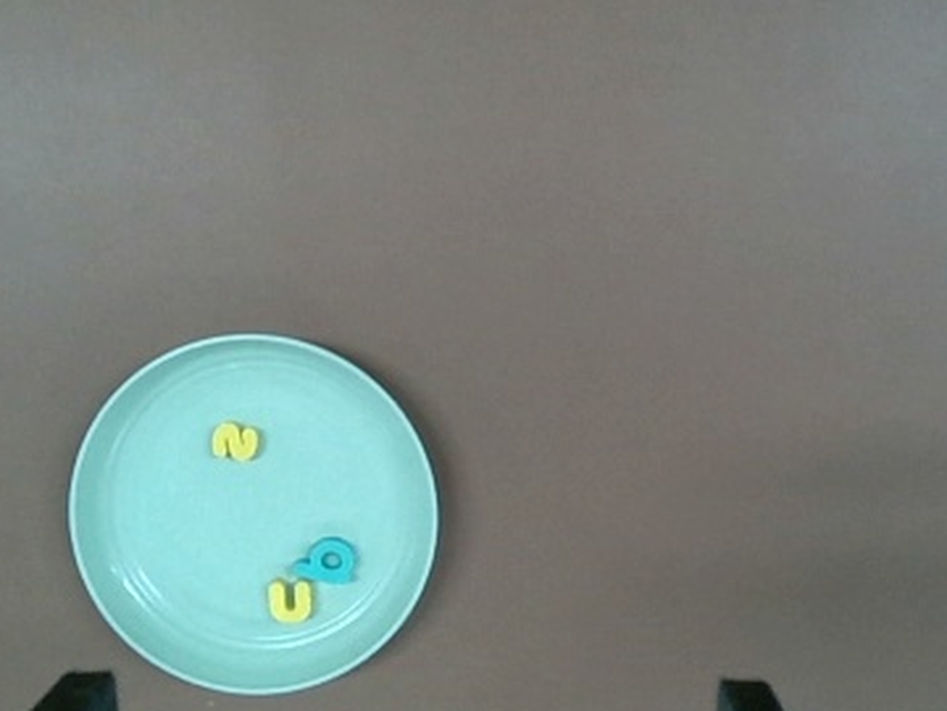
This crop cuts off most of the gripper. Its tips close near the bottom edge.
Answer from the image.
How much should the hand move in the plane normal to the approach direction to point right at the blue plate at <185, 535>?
15.8 centimetres to the left, 10.2 centimetres down
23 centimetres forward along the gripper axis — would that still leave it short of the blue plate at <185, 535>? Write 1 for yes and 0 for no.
1
